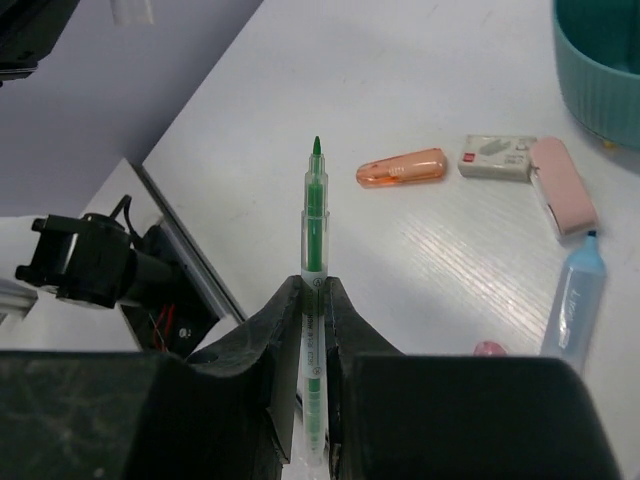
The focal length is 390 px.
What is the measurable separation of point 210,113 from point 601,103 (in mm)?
491

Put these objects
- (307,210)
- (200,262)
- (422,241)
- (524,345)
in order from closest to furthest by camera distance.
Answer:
(307,210) < (524,345) < (422,241) < (200,262)

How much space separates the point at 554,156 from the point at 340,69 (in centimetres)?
28.0

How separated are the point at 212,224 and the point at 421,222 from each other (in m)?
0.27

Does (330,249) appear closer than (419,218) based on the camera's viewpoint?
No

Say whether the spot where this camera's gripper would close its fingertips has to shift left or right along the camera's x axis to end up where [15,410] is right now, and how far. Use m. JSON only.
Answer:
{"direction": "left", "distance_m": 0.019}

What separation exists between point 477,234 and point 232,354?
271mm

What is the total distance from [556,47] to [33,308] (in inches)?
31.20

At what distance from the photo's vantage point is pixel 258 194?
460 mm

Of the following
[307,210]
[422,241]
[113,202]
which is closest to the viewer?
[307,210]

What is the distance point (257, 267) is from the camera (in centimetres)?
42.1

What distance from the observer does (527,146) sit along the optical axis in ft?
0.97

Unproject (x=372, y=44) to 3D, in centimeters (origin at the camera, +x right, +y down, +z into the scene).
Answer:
(5.0, -22.0, 44.5)

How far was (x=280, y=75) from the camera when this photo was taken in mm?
516

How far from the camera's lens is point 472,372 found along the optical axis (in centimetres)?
3.3

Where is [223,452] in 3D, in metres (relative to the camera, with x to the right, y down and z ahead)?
(-0.015, 0.031, 0.056)

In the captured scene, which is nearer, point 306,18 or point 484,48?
point 484,48

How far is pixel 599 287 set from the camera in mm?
249

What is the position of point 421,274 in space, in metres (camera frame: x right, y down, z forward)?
(0.076, 0.031, 0.322)

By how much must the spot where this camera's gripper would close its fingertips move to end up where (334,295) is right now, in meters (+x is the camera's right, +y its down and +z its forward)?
(0.008, -0.001, -0.029)

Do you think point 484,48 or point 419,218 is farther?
point 484,48

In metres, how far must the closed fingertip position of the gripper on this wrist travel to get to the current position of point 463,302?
0.19

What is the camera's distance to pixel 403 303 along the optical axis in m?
0.32

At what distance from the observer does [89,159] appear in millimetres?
624

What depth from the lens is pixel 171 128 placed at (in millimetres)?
621

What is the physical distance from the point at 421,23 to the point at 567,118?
19.8cm

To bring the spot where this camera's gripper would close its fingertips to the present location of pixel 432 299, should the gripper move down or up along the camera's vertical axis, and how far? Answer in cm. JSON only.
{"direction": "down", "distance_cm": 3.0}
